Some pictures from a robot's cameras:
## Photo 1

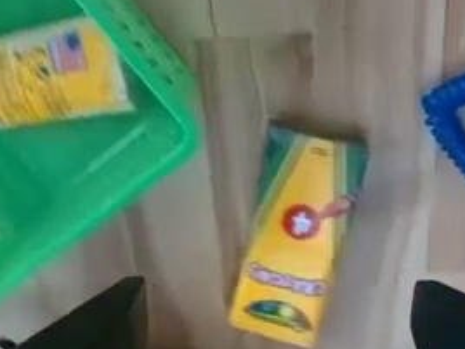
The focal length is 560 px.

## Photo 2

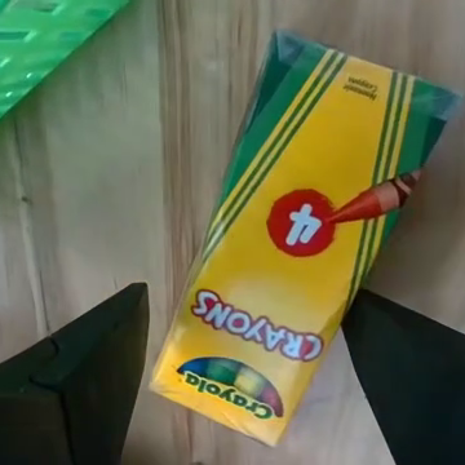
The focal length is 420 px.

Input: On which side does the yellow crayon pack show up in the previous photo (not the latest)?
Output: right
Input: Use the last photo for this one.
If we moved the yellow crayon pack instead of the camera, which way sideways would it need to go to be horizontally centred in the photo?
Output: left
